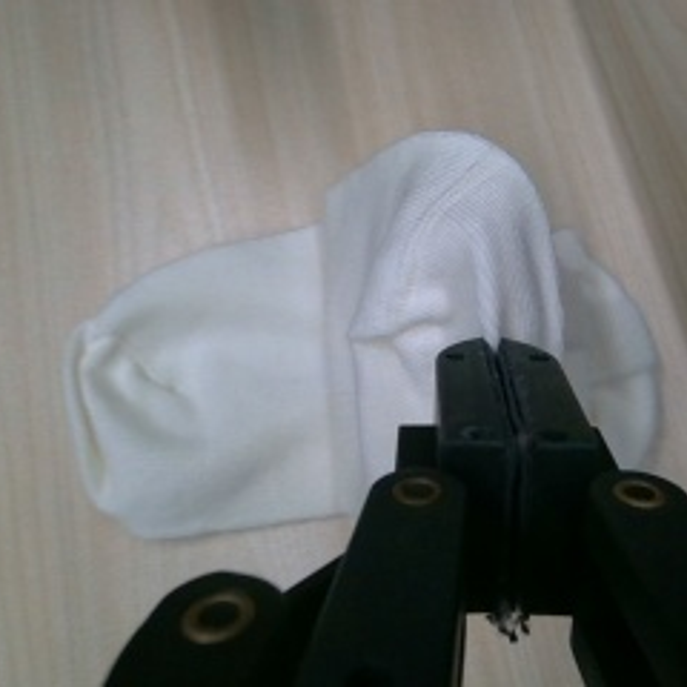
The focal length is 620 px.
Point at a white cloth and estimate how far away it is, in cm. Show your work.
Position in the image: (250, 364)
Opposite edges: (63, 376), (616, 285)
Size in the image = sqrt((616 - 63)^2 + (376 - 285)^2) = 560 px
True size ≈ 15.5 cm
Distance from the camera = focal length * true size / size in the image = 620 * 15.5 / 560 = 17.2 cm
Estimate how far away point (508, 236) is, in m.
0.101
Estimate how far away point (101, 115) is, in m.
0.196
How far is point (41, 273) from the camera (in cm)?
18.8
